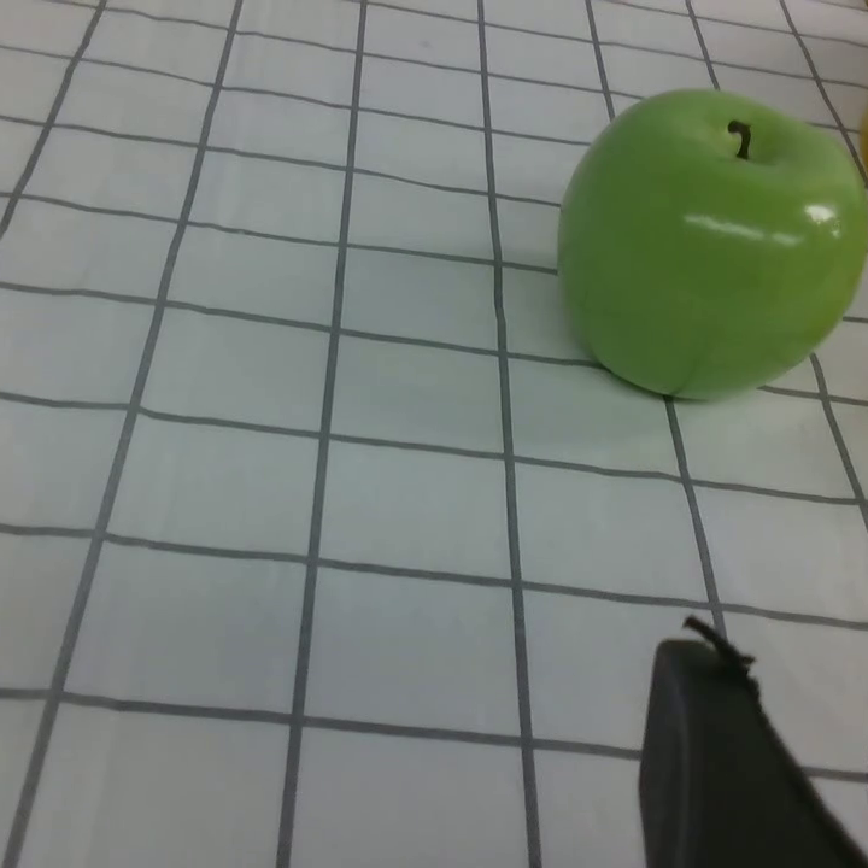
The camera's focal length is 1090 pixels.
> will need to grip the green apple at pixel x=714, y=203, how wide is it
I'd say 77 millimetres.
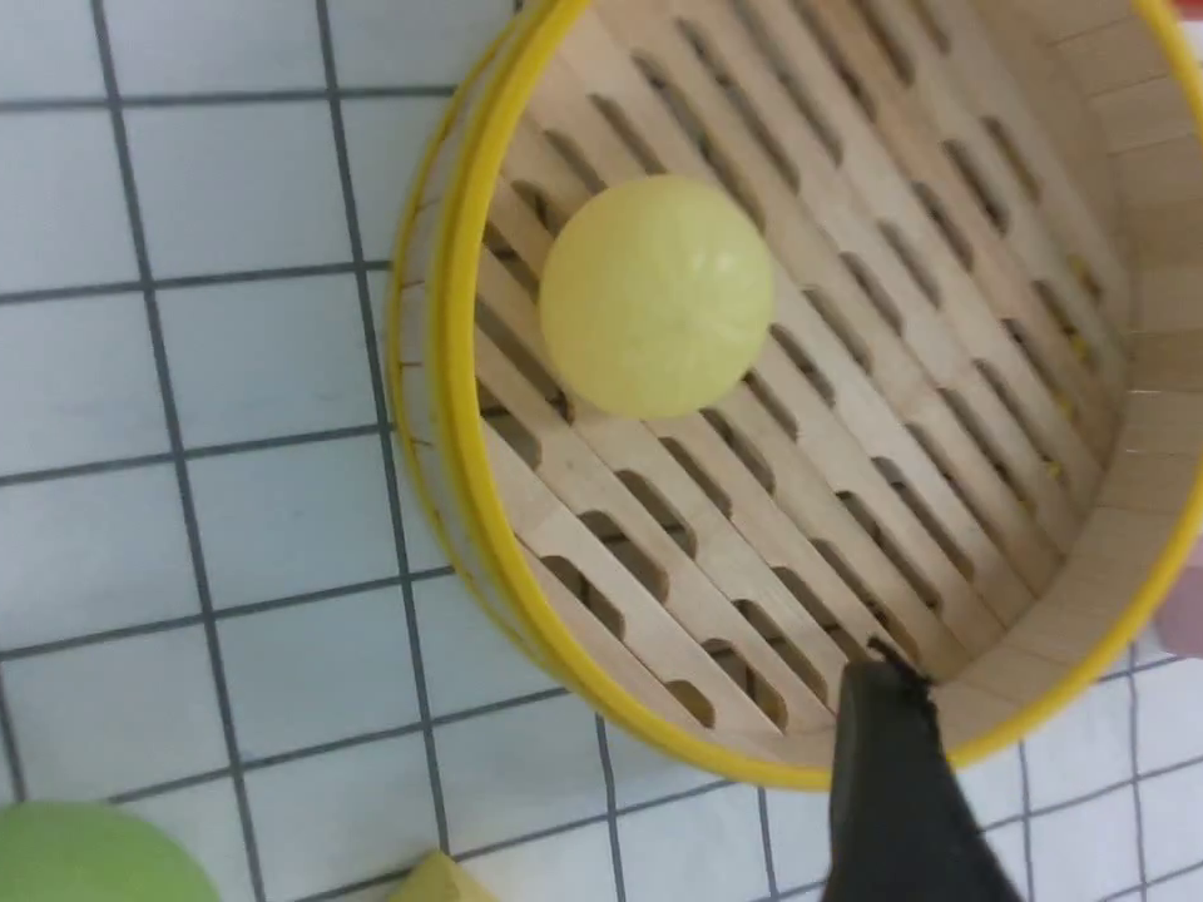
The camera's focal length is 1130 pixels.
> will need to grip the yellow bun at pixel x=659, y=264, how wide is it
I'd say 58 millimetres.
